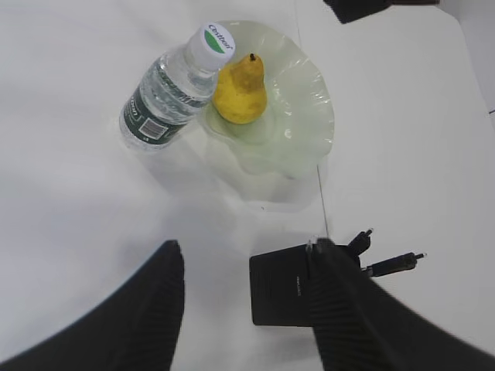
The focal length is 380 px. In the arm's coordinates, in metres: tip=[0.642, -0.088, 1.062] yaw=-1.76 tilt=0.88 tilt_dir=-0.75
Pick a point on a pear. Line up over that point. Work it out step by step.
Pear: pixel (240, 97)
Spot straight below the gripper: (70, 273)
Error right in the image ≈ 0.155 m
Error up in the image ≈ 0.202 m
Image right, in the arm's axes = (cos(yaw), sin(yaw)) = (cos(-1.76), sin(-1.76)) = (-0.188, -0.982)
Image up, in the arm's axes = (-sin(yaw), cos(yaw)) = (0.982, -0.188)
Move = error right · image right + error up · image up = 0.155 · (-0.188, -0.982) + 0.202 · (0.982, -0.188) = (0.169, -0.190) m
Goal = tip + move = (0.642, -0.088) + (0.169, -0.190) = (0.811, -0.278) m
Length of the move = √(0.169² + (-0.190)²) = 0.254 m
Already lined up (within 0.02 m)? 0.254 ≥ 0.02, so no
